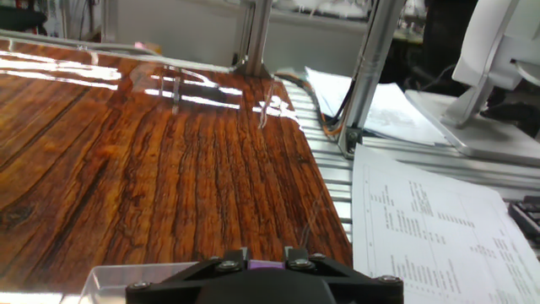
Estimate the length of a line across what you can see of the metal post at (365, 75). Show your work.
True span ≈ 3.5 cm
Edges: (355, 72), (378, 79)
Span in the image = sqrt((378 - 355)^2 + (79 - 72)^2) = 24 px
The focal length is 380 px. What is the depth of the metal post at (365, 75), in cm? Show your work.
Depth = focal length * true span / span in the image = 380 * 3.5 / 24 = 55.4 cm
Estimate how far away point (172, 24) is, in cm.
205.8
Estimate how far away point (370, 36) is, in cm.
52.4
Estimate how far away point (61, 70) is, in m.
0.64
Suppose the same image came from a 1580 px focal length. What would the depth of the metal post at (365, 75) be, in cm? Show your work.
Depth = focal length * true span / span in the image = 1580 * 3.5 / 24 = 230.4 cm
